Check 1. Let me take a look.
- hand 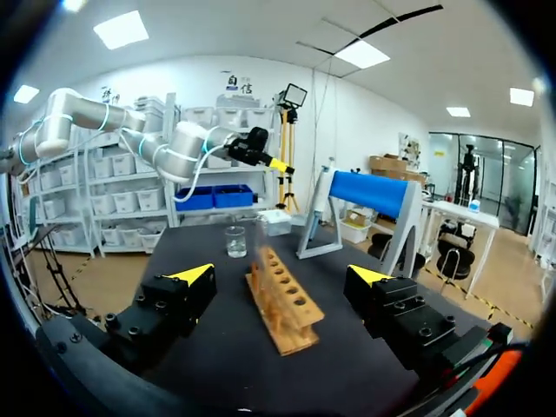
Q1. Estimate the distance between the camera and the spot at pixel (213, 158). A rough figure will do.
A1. Around 1.7 meters.

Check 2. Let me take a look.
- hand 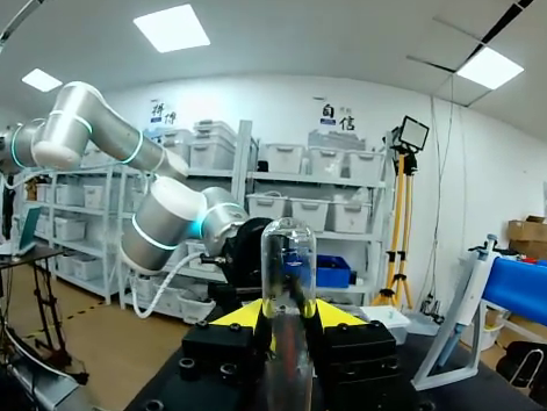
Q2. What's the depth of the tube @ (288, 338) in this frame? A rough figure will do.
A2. Around 0.1 meters.

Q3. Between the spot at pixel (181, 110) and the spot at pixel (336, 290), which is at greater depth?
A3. The spot at pixel (181, 110).

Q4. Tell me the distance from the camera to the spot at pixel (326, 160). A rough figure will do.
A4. Around 1.9 meters.

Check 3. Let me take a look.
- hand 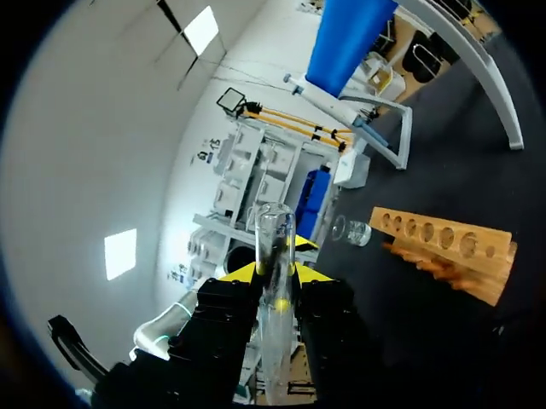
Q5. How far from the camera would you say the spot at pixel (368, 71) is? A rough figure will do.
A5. Around 2.2 meters.

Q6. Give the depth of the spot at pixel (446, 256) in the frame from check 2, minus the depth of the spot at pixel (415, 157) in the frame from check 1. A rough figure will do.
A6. -1.7 meters.

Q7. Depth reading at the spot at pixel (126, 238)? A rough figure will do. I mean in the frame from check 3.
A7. Around 1.6 meters.

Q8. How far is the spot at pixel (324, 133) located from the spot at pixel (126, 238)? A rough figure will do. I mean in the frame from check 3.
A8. Around 2.8 meters.

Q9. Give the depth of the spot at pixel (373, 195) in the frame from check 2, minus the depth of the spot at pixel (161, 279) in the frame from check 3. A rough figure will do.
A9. -0.4 meters.

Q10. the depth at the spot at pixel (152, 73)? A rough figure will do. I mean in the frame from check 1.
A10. Around 1.6 meters.

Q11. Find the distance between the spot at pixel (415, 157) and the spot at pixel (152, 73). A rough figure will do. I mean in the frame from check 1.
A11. Around 5.9 meters.

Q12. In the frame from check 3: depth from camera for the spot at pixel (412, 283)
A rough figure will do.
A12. Around 0.2 meters.

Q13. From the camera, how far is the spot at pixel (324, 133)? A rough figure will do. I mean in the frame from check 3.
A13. Around 2.1 meters.

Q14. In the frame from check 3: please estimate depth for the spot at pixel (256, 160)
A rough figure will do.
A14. Around 2.2 meters.

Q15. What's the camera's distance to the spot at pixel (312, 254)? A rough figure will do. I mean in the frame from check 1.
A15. Around 0.6 meters.

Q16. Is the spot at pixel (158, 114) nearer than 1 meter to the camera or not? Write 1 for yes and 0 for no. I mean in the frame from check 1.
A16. 0

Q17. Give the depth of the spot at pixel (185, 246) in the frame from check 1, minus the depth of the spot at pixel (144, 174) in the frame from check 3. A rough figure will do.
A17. -1.2 meters.

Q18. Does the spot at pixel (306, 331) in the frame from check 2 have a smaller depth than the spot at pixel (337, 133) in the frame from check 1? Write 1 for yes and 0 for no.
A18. 1

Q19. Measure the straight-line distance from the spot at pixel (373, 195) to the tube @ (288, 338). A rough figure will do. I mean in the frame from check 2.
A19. Around 2.2 meters.

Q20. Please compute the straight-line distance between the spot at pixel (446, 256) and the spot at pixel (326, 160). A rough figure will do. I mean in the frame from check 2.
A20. Around 1.8 meters.

